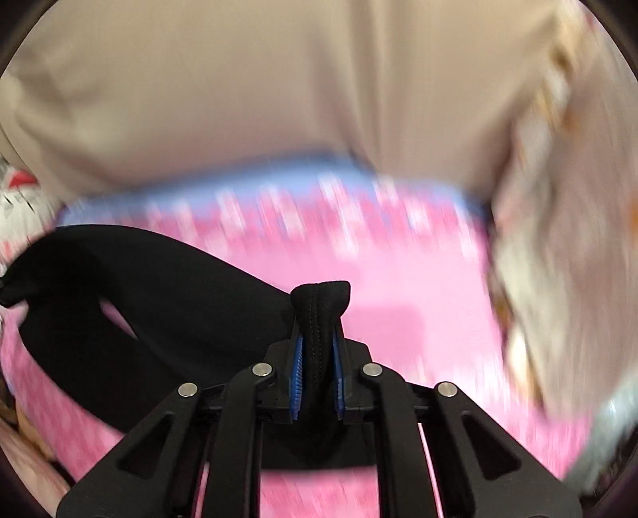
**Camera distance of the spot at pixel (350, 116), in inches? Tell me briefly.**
12.1 inches from the camera.

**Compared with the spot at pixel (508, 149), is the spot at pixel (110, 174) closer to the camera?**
no

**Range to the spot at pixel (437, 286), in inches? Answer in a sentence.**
That's 11.5 inches.

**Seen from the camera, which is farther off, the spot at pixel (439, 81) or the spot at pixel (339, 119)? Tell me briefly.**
The spot at pixel (339, 119), I'd say.

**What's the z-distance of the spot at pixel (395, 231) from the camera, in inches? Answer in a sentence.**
That's 13.9 inches.

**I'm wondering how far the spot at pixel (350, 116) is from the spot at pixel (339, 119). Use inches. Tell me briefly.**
Roughly 0.7 inches.

